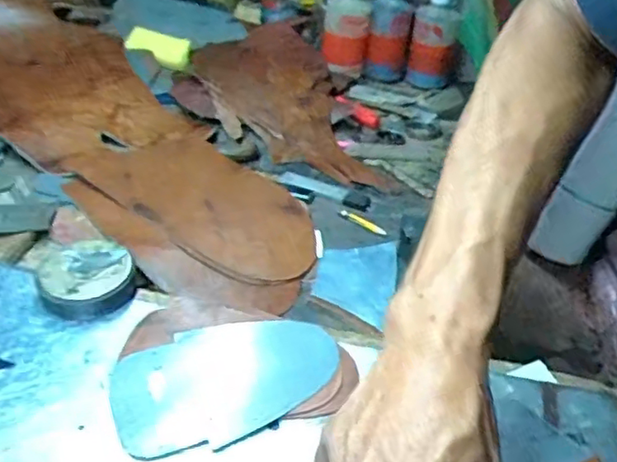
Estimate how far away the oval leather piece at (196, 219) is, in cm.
68.5
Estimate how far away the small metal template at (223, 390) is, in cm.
45.5
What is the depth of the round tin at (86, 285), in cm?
51.6
